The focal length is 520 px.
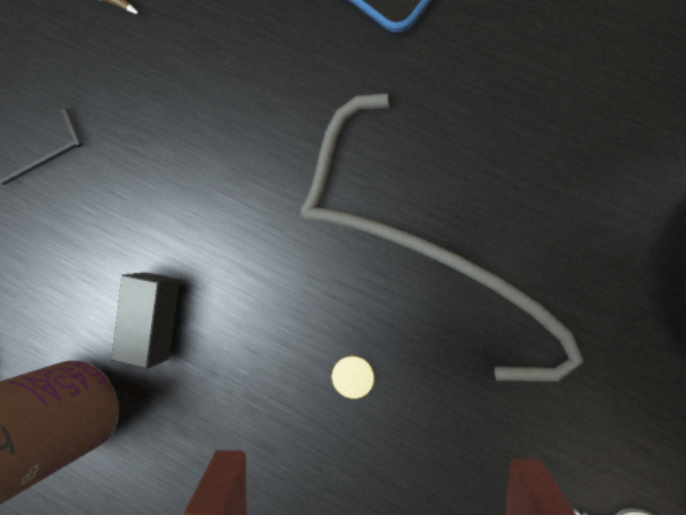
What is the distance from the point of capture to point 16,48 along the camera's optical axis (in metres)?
0.30

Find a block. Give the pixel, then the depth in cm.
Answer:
(145, 319), 26.5 cm

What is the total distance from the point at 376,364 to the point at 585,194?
130mm

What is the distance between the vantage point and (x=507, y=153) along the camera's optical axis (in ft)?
0.82

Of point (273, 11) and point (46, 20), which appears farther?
point (46, 20)

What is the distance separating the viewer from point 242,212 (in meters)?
0.28

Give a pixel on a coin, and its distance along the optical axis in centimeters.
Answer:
[353,376], 26.5 centimeters

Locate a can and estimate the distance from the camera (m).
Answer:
(8,440), 0.220 m

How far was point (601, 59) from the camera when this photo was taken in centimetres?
23.9

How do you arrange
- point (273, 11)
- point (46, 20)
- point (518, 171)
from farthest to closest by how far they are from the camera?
point (46, 20) > point (273, 11) > point (518, 171)

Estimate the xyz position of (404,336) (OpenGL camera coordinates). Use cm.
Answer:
(3.1, -4.0, -26.1)

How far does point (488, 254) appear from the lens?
25.2 cm

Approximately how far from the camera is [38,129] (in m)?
0.30

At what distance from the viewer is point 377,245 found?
263 mm

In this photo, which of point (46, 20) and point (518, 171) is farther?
point (46, 20)

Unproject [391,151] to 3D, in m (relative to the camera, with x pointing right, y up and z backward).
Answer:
(0.024, 0.052, -0.260)

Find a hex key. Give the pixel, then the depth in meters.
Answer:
(50, 155), 0.294 meters

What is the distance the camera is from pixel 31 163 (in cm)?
29.7

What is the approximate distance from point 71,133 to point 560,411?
29.6 centimetres

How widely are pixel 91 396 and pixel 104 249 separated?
0.264 ft

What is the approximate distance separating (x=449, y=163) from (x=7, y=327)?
0.889ft
